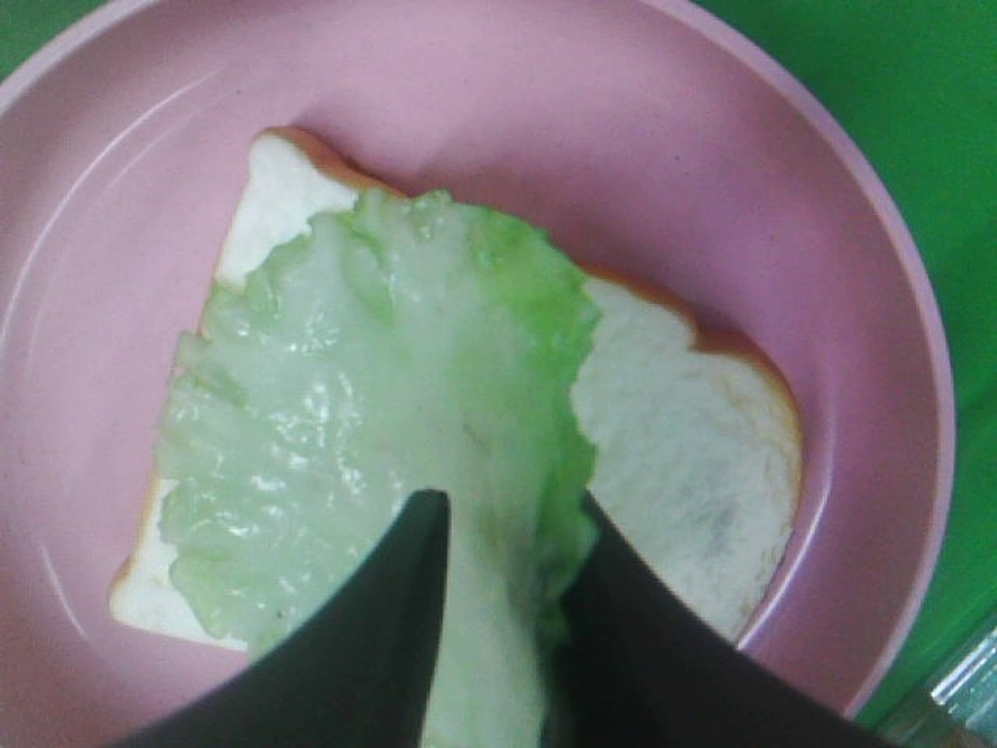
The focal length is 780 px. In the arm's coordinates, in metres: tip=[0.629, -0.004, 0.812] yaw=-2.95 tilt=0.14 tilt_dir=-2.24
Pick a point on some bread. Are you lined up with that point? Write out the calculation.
Bread: pixel (686, 452)
Going straight down, the gripper lands at: (468, 418)
Gap right in the picture ≈ 0.041 m
Gap up in the picture ≈ 0.001 m
Picture right, in the arm's axes = (cos(yaw), sin(yaw)) = (cos(-2.95), sin(-2.95)) = (-0.982, -0.190)
Picture up, in the arm's axes = (-sin(yaw), cos(yaw)) = (0.190, -0.982)
Move = gap right × picture right + gap up × picture up = 0.041 × (-0.982, -0.190) + 0.001 × (0.190, -0.982) = (-0.040, -0.009) m
New position = tip + move = (0.629, -0.004) + (-0.040, -0.009) = (0.589, -0.013) m
Distance to move = √((-0.040)² + (-0.009)²) = 0.041 m
Lined up (within 0.02 m)? 0.041 ≥ 0.02, so no
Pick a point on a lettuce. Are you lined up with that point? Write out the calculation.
Lettuce: pixel (376, 391)
Going straight down, the gripper lands at: (468, 418)
Gap right in the picture ≈ -0.018 m
Gap up in the picture ≈ 0.023 m
Picture right, in the arm's axes = (cos(yaw), sin(yaw)) = (cos(-2.95), sin(-2.95)) = (-0.982, -0.190)
Picture up, in the arm's axes = (-sin(yaw), cos(yaw)) = (0.190, -0.982)
Move = gap right × picture right + gap up × picture up = -0.018 × (-0.982, -0.190) + 0.023 × (0.190, -0.982) = (0.022, -0.019) m
New position = tip + move = (0.629, -0.004) + (0.022, -0.019) = (0.651, -0.023) m
Distance to move = √(0.022² + (-0.019)²) = 0.029 m
Lined up (within 0.02 m)? 0.029 ≥ 0.02, so no
